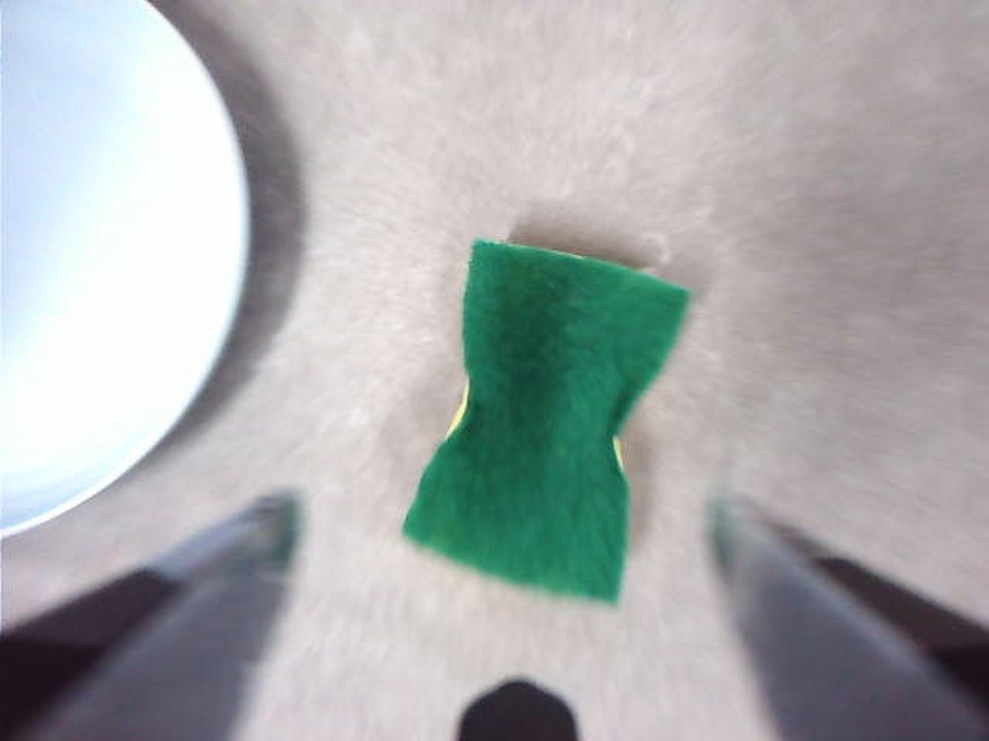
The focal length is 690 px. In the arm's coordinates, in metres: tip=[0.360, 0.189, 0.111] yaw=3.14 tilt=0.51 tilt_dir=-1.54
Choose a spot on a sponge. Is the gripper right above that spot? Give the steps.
Sponge: pixel (567, 332)
Spot straight below the gripper: (508, 490)
Gap right in the picture ≈ 0.017 m
Gap up in the picture ≈ 0.047 m
Picture right, in the arm's axes = (cos(yaw), sin(yaw)) = (cos(3.14), sin(3.14)) = (-1.000, 0.002)
Picture up, in the arm's axes = (-sin(yaw), cos(yaw)) = (-0.002, -1.000)
Move = gap right * picture right + gap up * picture up = 0.017 * (-1.000, 0.002) + 0.047 * (-0.002, -1.000) = (-0.017, -0.047) m
New position = tip + move = (0.360, 0.189) + (-0.017, -0.047) = (0.343, 0.142) m
Distance to move = sqrt((-0.017)^2 + (-0.047)^2) = 0.050 m
Lined up (within 0.02 m)? 0.050 >= 0.02, so no
